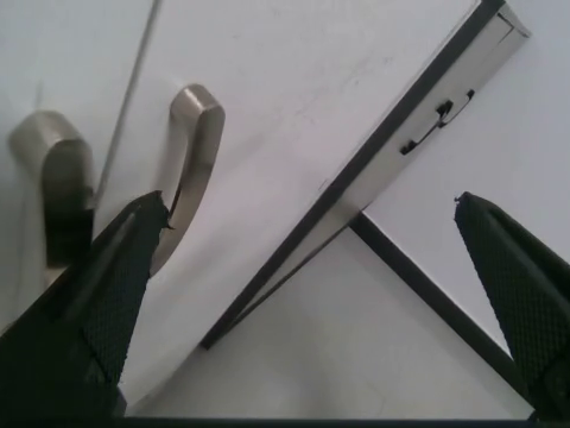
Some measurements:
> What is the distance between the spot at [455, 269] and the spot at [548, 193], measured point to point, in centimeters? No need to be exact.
28 centimeters.
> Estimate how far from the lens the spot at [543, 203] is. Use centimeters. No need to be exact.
80 centimeters.
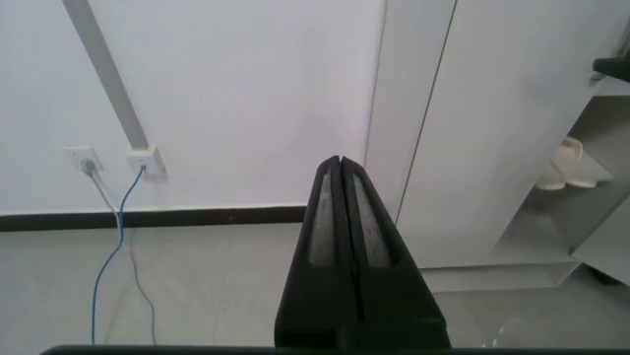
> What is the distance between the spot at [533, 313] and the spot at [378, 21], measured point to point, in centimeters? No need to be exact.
70 centimeters.
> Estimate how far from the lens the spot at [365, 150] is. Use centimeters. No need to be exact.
70 centimeters.
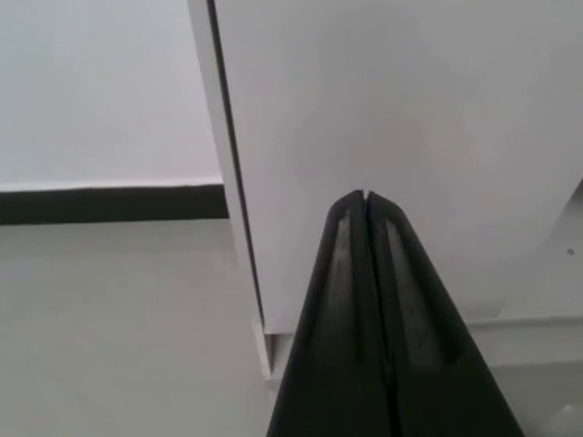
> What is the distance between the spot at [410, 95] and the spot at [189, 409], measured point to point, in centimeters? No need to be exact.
40 centimeters.
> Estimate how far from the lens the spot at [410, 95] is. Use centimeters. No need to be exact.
24 centimeters.
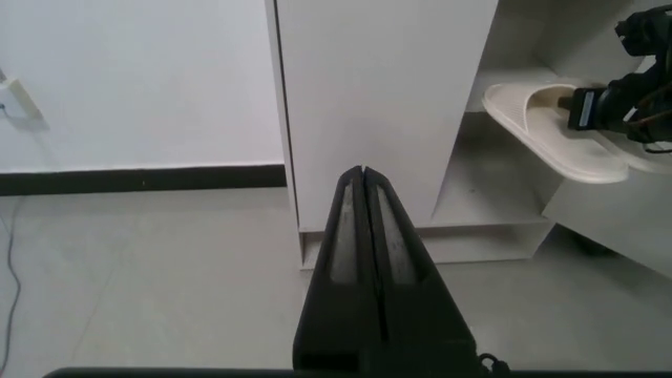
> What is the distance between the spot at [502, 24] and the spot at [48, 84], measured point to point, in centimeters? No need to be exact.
74 centimeters.
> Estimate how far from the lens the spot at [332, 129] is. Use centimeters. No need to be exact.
40 centimeters.
